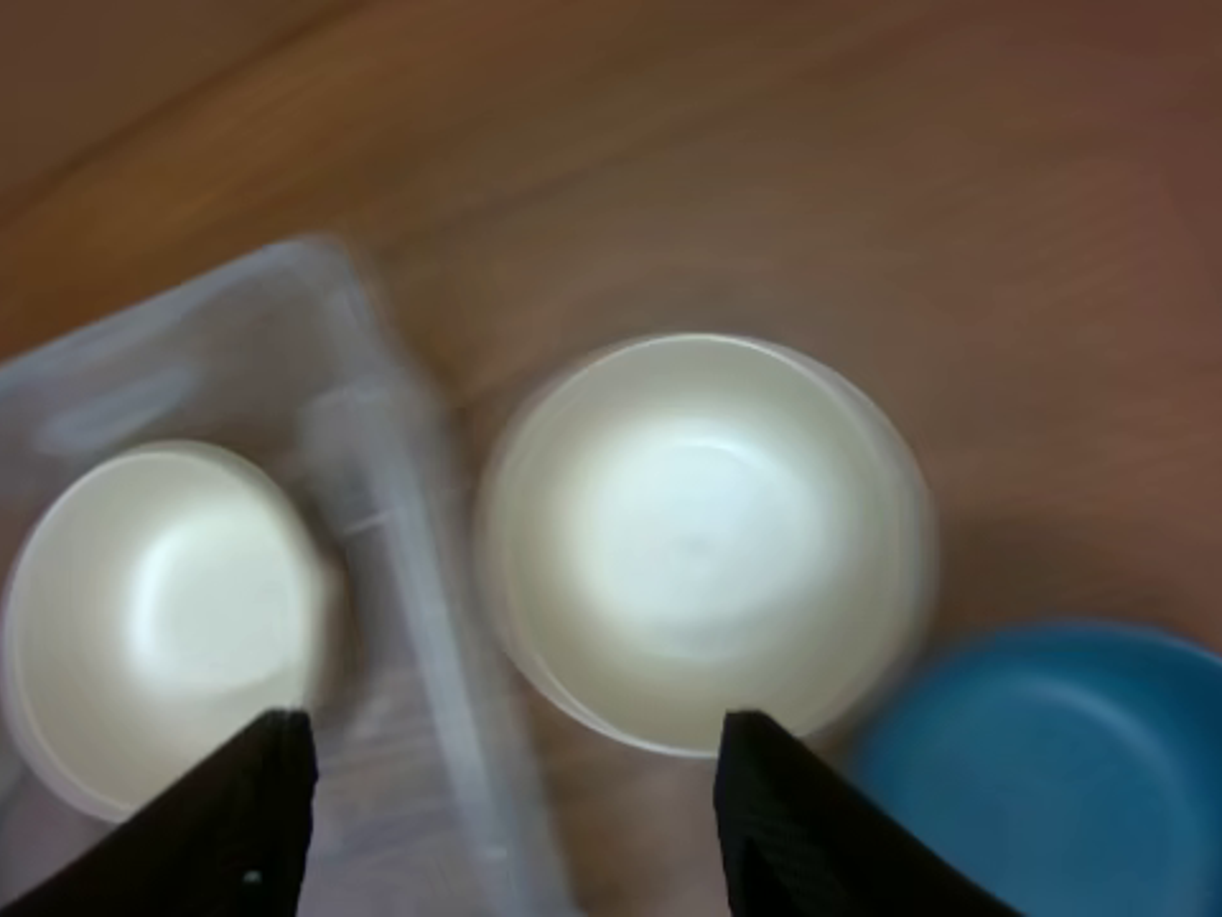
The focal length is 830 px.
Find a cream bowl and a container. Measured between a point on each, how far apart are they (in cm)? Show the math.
Cream bowl: pixel (169, 594), depth ≈ 42.6 cm
Container: pixel (248, 365), depth ≈ 40.3 cm
Gap in the image plane ≈ 12.5 cm
Depth gap = 42.6 - 40.3 = 2.3 cm
Straight-line distance = √(gap in the image plane² + depth gap²) = √(12.5² + 2.3²) = 12.7 cm
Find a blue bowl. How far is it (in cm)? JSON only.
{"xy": [1085, 760], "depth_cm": 33.3}
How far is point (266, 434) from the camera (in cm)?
46.1
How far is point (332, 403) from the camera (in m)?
0.452
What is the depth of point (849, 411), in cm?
34.0
